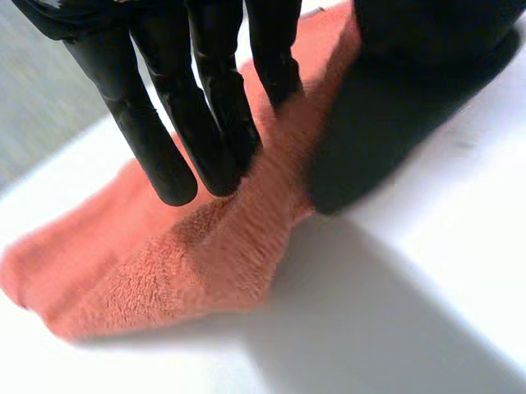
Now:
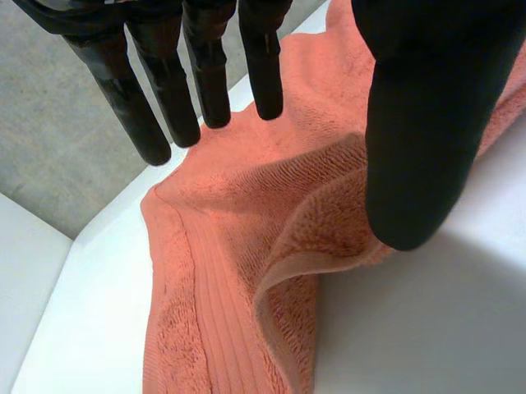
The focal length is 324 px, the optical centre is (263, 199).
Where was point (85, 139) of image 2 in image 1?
[0, 110]
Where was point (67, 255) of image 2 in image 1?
out of view
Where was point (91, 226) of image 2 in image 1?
[3, 197]
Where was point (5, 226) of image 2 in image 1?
out of view
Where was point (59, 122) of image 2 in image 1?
out of view
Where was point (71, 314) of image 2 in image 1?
out of view
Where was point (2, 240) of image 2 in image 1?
out of view
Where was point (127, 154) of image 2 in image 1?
[48, 130]
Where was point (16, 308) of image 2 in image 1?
out of view
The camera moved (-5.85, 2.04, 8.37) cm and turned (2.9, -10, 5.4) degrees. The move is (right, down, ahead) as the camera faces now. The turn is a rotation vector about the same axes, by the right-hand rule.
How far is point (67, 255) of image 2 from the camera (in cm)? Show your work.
Same point in image 1: out of view, so can't triangulate
Depth ≈ 61.4 cm
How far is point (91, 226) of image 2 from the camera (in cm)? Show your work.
Same point in image 1: (3, 197)
Lens distortion: small
With the camera's turn undone = (3, 197) rotated by (-2.9, 10, -5.4) degrees = (86, 232)
Parallax in y = 232 - 226 = 6 px, too small to triangulate
Depth ≈ 63.9 cm
